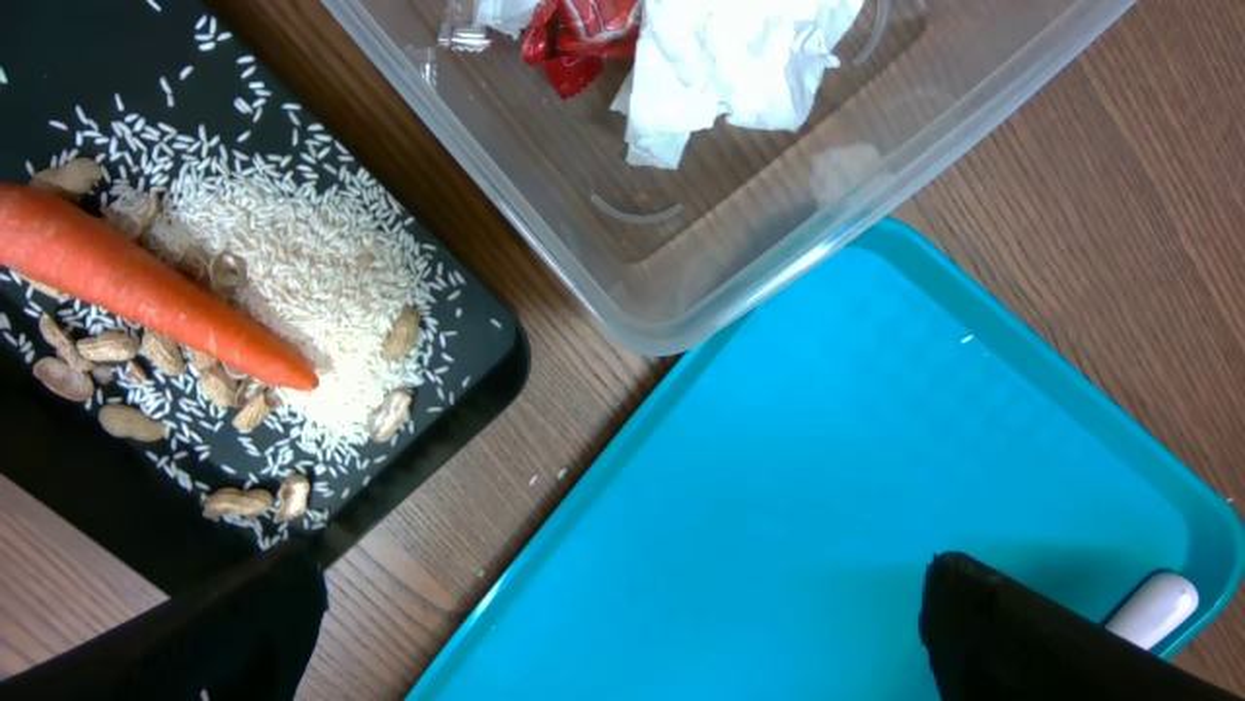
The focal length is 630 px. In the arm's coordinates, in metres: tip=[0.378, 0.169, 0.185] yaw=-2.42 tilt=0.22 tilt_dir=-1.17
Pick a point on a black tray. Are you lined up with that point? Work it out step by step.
Black tray: at (88, 51)
Where the gripper would land: (592, 324)
Error right in the picture ≈ -0.190 m
Error up in the picture ≈ 0.106 m
Picture right, in the arm's axes = (cos(yaw), sin(yaw)) = (cos(-2.42), sin(-2.42)) = (-0.751, -0.661)
Picture up, in the arm's axes = (-sin(yaw), cos(yaw)) = (0.661, -0.751)
Move = error right × picture right + error up × picture up = -0.190 × (-0.751, -0.661) + 0.106 × (0.661, -0.751) = (0.213, 0.046) m
Goal = tip + move = (0.378, 0.169) + (0.213, 0.046) = (0.591, 0.215) m
Distance to move = √(0.213² + 0.046²) = 0.218 m
Lined up (within 0.02 m)? 0.218 ≥ 0.02, so no
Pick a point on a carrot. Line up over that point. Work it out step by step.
Carrot: at (63, 246)
Where the gripper would land: (592, 324)
Error right in the picture ≈ -0.191 m
Error up in the picture ≈ 0.035 m
Picture right, in the arm's axes = (cos(yaw), sin(yaw)) = (cos(-2.42), sin(-2.42)) = (-0.751, -0.661)
Picture up, in the arm's axes = (-sin(yaw), cos(yaw)) = (0.661, -0.751)
Move = error right × picture right + error up × picture up = -0.191 × (-0.751, -0.661) + 0.035 × (0.661, -0.751) = (0.167, 0.100) m
Goal = tip + move = (0.378, 0.169) + (0.167, 0.100) = (0.545, 0.269) m
Distance to move = √(0.167² + 0.100²) = 0.195 m
Lined up before the move (within 0.02 m)? 0.195 ≥ 0.02, so no
